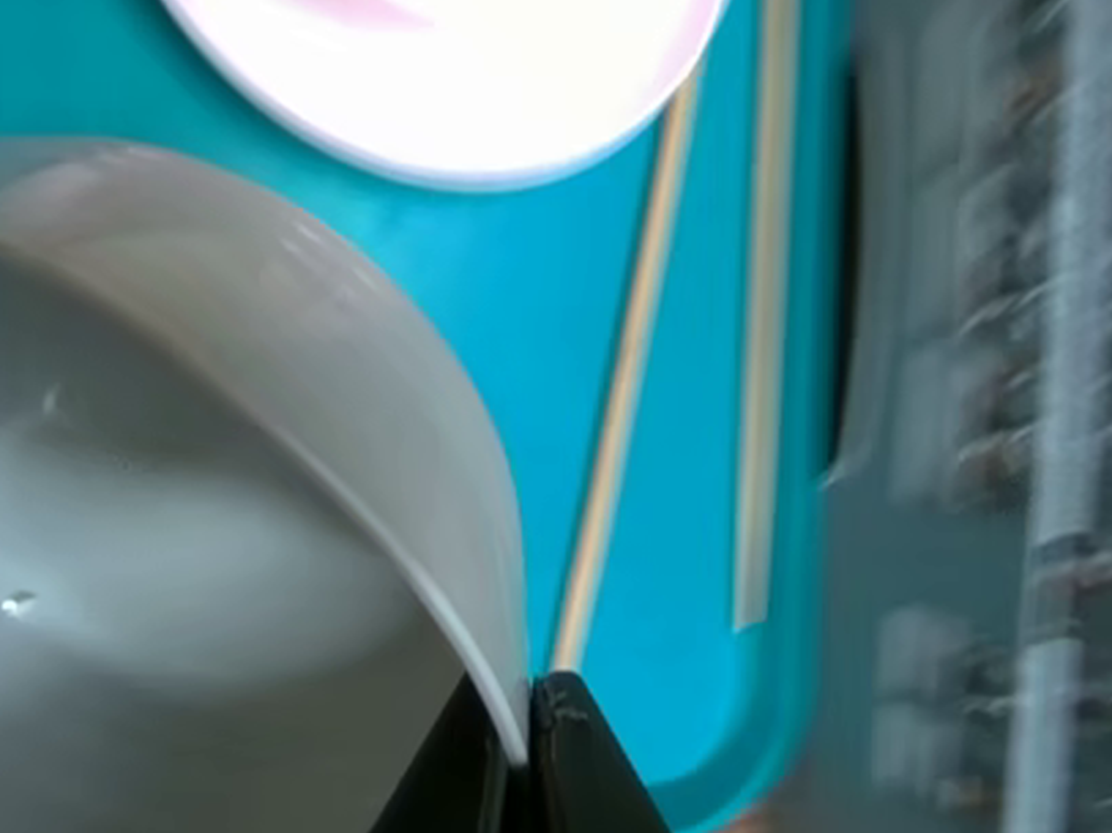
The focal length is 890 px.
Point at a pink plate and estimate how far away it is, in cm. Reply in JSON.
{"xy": [482, 105], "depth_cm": 25.6}
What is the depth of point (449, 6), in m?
0.23
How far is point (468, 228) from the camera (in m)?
0.27
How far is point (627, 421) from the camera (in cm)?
29.5
